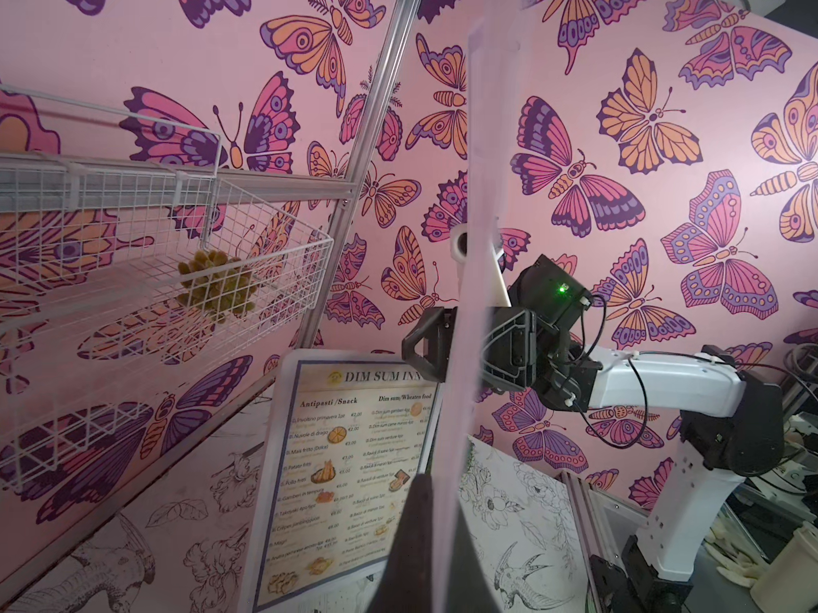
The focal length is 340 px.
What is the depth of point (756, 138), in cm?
63.2
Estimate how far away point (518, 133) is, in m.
0.703
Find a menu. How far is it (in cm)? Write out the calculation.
Pixel: (360, 405)
Opposite edges: (329, 579), (369, 361)
Size in the image = sqrt((369 - 329)^2 + (579 - 361)^2) = 222 px
True size: about 28.5 cm
Depth = focal length * true size / size in the image = 340 * 28.5 / 222 = 43.6 cm
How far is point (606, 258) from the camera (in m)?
0.731
